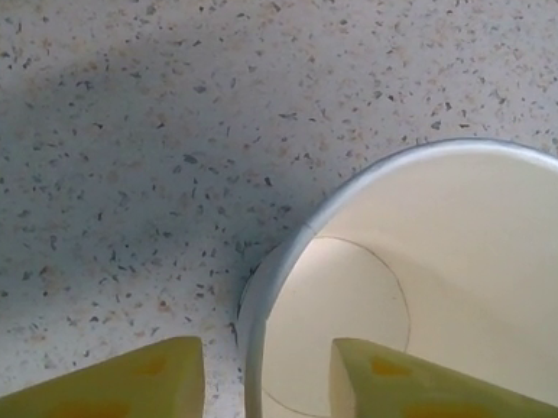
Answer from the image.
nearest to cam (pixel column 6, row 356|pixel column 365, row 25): Pixel column 6, row 356
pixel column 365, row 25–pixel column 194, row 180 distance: 9 centimetres
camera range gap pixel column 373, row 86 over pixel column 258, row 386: 13 centimetres
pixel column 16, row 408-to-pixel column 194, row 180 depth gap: 13 centimetres
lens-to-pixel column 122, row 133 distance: 20 centimetres
